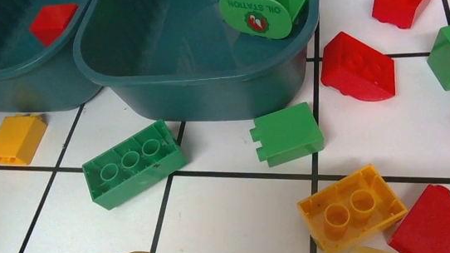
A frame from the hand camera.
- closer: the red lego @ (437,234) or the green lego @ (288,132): The red lego.
